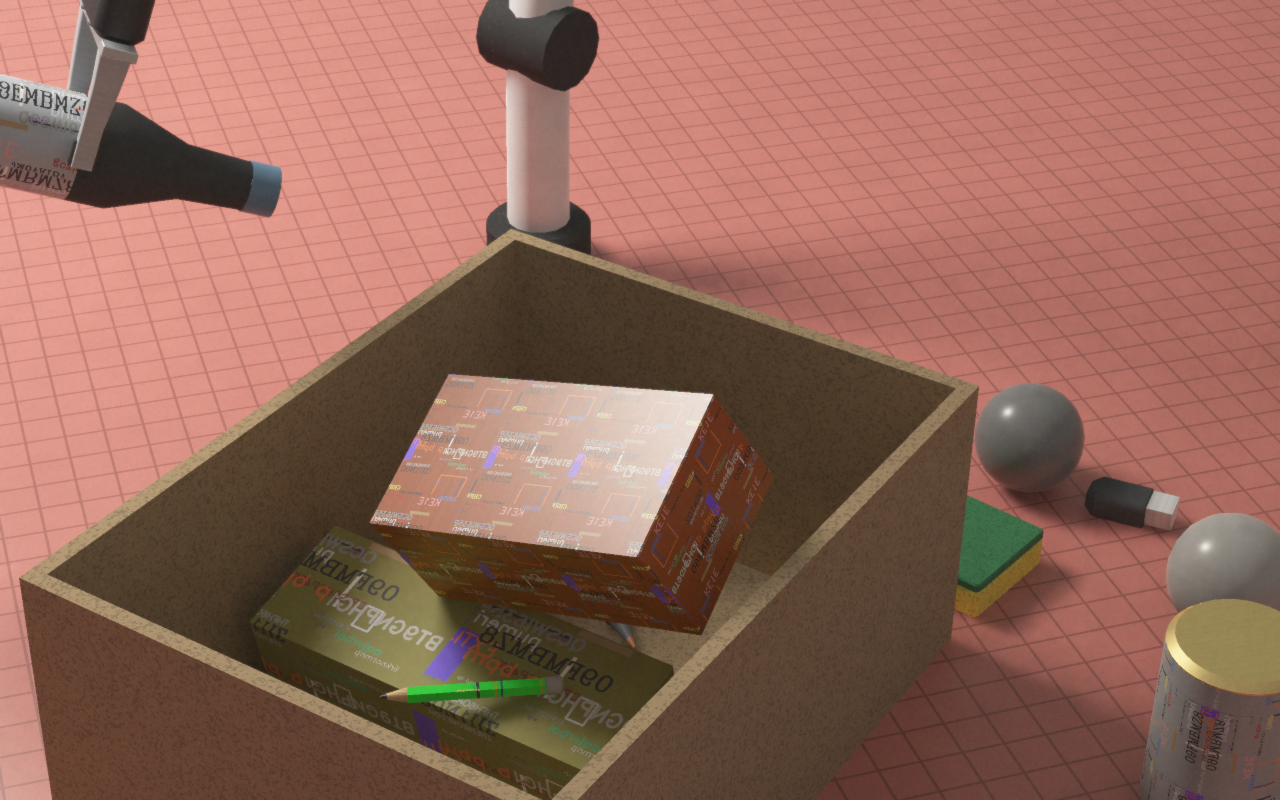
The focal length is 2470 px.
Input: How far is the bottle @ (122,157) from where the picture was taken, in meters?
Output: 1.35
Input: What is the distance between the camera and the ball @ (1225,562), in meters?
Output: 1.36
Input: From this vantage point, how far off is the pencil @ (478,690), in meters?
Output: 1.21
